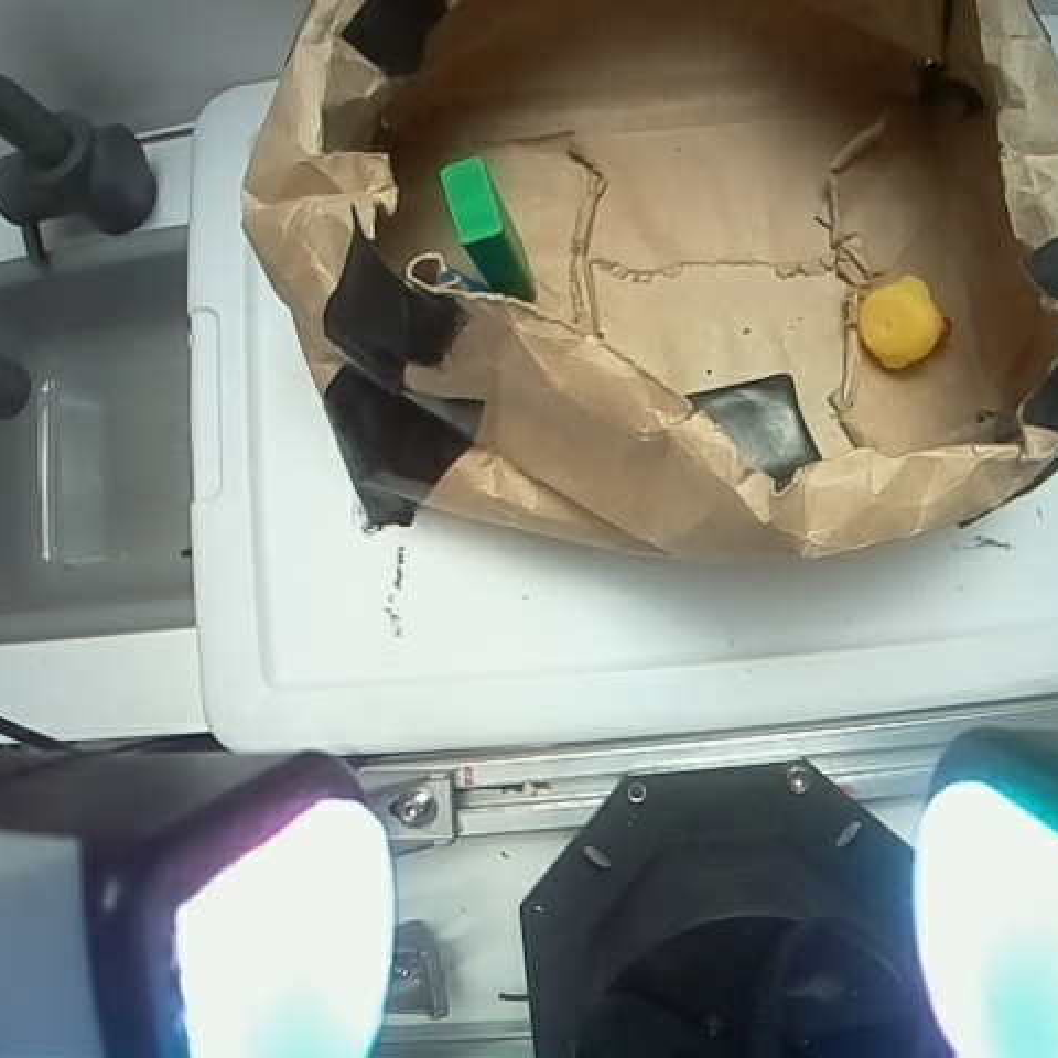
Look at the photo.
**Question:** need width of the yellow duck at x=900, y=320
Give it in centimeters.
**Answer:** About 3.0 cm, judging by the image.

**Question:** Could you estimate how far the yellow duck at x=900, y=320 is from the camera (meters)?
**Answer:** Looks like 0.280 m.

